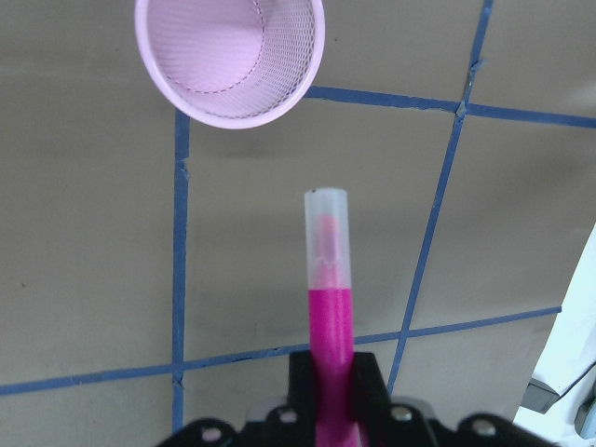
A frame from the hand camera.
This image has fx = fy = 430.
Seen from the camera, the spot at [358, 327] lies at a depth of 44.5 cm.
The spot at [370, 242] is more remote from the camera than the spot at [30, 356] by 7.0 cm.
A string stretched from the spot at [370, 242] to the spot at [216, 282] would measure 14.6 cm.
